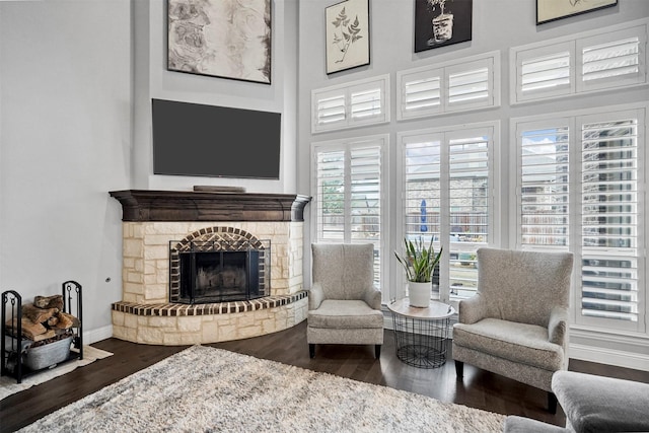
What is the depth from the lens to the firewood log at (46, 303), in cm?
299.7
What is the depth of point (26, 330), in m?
2.787
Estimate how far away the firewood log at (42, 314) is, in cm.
288.8
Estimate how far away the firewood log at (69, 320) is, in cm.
299.4
